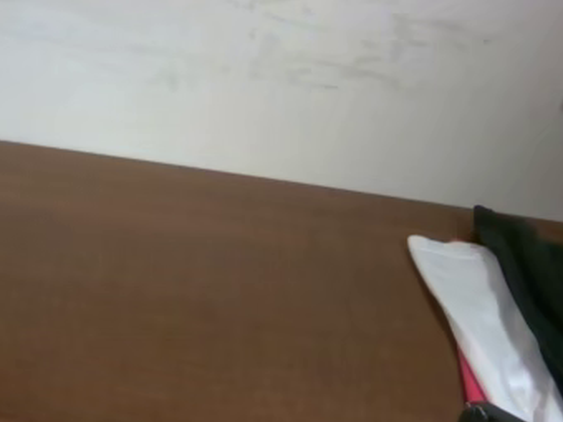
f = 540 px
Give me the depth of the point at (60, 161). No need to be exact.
58 cm
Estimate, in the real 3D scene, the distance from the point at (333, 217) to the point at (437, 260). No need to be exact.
11 cm
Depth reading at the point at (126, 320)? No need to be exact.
37 cm
